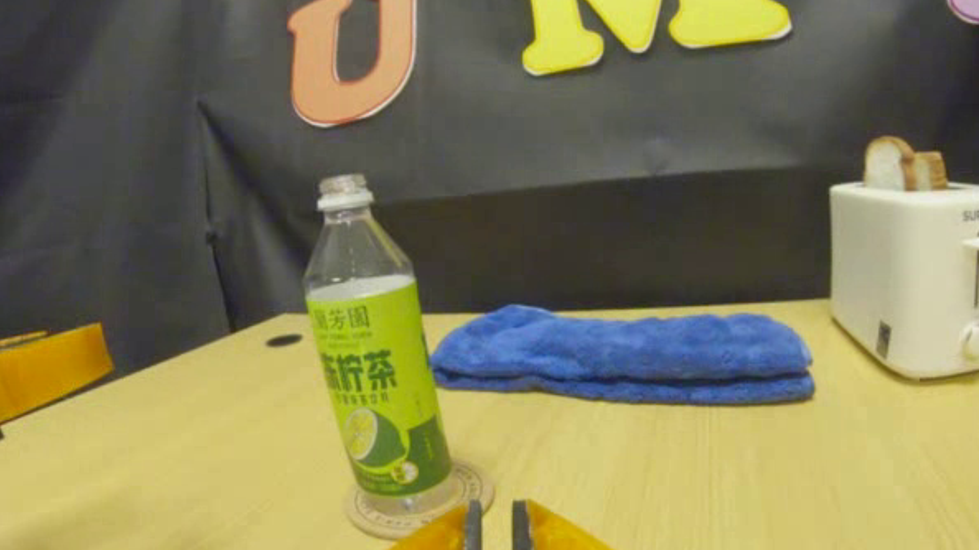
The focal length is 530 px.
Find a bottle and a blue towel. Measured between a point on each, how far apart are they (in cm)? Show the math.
Bottle: at (361, 308), depth ≈ 25.1 cm
Blue towel: at (676, 358), depth ≈ 40.3 cm
Offset across the image ≈ 21.5 cm
Depth offset = 40.3 − 25.1 = 15.2 cm
Distance = √(offset across the image² + depth offset²) = √(21.5² + 15.2²) = 26.3 cm
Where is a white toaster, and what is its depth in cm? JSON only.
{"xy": [927, 242], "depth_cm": 30.4}
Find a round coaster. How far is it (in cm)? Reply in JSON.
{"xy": [370, 514], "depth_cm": 26.9}
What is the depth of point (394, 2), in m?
0.805
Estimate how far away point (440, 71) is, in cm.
76.9
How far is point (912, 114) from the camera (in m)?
0.459
